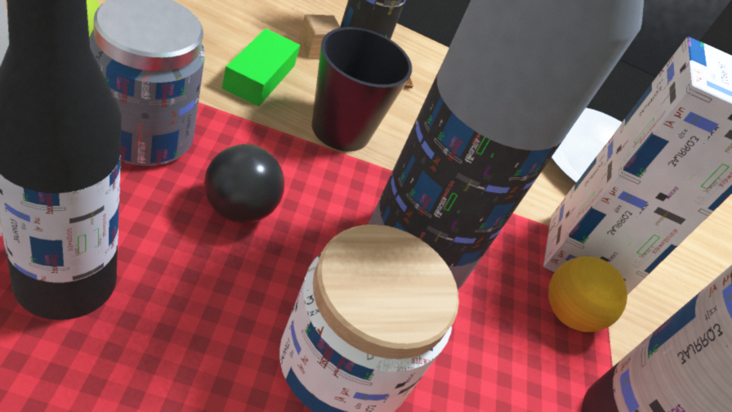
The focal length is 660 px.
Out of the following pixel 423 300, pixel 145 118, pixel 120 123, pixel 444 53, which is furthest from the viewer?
pixel 444 53

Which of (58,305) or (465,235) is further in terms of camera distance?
(465,235)

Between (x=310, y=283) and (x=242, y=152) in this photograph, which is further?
(x=242, y=152)

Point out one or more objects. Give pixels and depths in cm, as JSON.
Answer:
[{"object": "jar", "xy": [151, 74], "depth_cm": 42.7}, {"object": "block", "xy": [260, 67], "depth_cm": 56.9}]

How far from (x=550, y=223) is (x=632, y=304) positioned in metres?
0.095

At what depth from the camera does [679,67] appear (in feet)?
1.447

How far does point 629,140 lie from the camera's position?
0.474 m

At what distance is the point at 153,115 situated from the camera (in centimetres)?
44.9

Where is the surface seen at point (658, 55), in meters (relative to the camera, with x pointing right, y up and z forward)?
(1.112, 0.574, 2.493)

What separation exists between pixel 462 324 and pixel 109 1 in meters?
0.332

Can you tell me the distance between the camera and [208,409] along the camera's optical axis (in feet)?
1.257

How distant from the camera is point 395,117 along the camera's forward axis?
620mm

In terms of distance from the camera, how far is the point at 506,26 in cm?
33.4

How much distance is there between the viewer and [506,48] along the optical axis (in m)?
0.339

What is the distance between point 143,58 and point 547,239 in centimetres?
35.5

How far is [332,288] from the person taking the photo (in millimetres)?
348

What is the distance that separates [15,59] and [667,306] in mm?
513

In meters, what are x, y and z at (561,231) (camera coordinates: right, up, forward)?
(0.160, -0.021, 0.536)
